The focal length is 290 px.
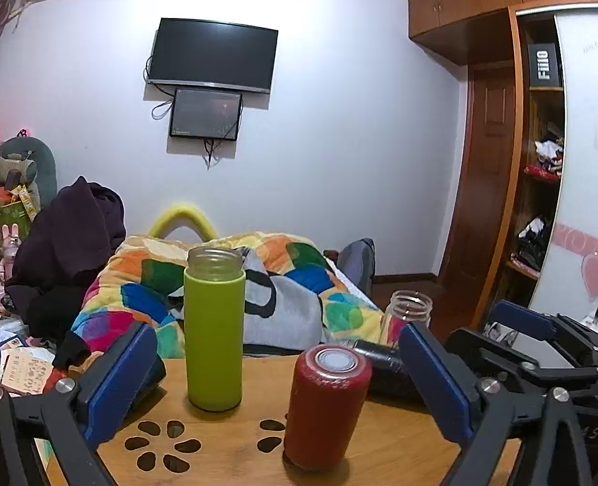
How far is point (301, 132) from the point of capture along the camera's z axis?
177.7 cm

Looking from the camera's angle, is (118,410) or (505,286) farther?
(505,286)

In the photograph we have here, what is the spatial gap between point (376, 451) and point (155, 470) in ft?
0.723

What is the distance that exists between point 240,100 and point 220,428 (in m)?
1.656

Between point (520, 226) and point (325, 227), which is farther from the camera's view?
point (325, 227)

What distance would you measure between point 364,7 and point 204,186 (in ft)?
5.808

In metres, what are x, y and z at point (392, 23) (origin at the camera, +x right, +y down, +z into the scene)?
(0.761, -1.695, 1.719)

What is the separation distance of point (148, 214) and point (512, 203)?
205.2 cm

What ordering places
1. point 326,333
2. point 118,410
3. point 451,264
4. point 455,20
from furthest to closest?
point 451,264, point 455,20, point 326,333, point 118,410

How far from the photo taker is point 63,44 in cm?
104.2

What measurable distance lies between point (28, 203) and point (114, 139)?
2.113 feet

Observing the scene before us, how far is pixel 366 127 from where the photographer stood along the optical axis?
191.6 cm

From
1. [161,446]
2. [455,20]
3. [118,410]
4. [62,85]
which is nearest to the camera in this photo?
[118,410]

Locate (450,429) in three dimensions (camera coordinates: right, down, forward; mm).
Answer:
(49, 58, 69)

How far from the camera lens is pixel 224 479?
0.194 metres

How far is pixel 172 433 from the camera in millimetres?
235

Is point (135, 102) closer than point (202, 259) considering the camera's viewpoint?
No

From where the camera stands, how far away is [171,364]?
13.74 inches

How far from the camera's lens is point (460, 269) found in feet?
7.385

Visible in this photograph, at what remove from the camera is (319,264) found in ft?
3.297

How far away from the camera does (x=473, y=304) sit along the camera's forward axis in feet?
6.830

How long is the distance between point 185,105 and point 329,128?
0.929 meters

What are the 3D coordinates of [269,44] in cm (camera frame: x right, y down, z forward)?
(-15.5, -119.7, 147.4)
